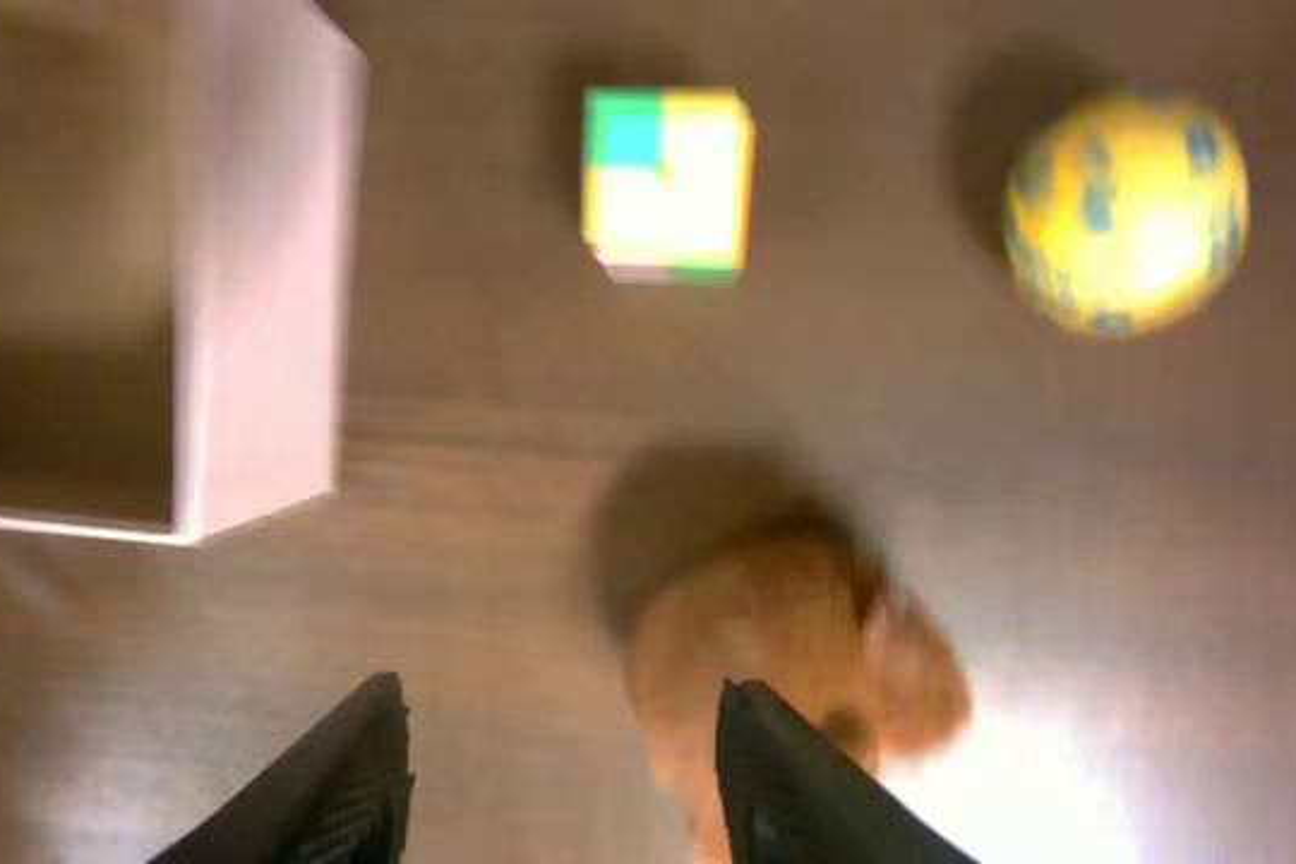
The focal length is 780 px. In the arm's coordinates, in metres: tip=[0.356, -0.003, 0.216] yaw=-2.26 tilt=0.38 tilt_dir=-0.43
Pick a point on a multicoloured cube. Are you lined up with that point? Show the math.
Multicoloured cube: at (666, 135)
Spot straight below the gripper: (632, 483)
Gap right in the image ≈ 0.012 m
Gap up in the image ≈ 0.124 m
Image right, in the arm's axes = (cos(yaw), sin(yaw)) = (cos(-2.26), sin(-2.26)) = (-0.636, -0.772)
Image up, in the arm's axes = (-sin(yaw), cos(yaw)) = (0.772, -0.636)
Move = gap right * image right + gap up * image up = 0.012 * (-0.636, -0.772) + 0.124 * (0.772, -0.636) = (0.088, -0.088) m
Target = tip + move = (0.356, -0.003) + (0.088, -0.088) = (0.444, -0.091) m
Length of the move = sqrt(0.088^2 + (-0.088)^2) = 0.124 m
Lined up (within 0.02 m)? 0.124 >= 0.02, so no
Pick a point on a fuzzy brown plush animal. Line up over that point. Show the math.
Fuzzy brown plush animal: at (788, 613)
Spot straight below the gripper: (632, 483)
Gap right in the image ≈ 0.054 m
Gap up in the image ≈ -0.036 m
Image right, in the arm's axes = (cos(yaw), sin(yaw)) = (cos(-2.26), sin(-2.26)) = (-0.636, -0.772)
Image up, in the arm's axes = (-sin(yaw), cos(yaw)) = (0.772, -0.636)
Move = gap right * image right + gap up * image up = 0.054 * (-0.636, -0.772) + (-0.036) * (0.772, -0.636) = (-0.062, -0.019) m
Target = tip + move = (0.356, -0.003) + (-0.062, -0.019) = (0.294, -0.022) m
Length of the move = sqrt((-0.062)^2 + (-0.019)^2) = 0.065 m
Lined up before the move (within 0.02 m)? 0.065 >= 0.02, so no
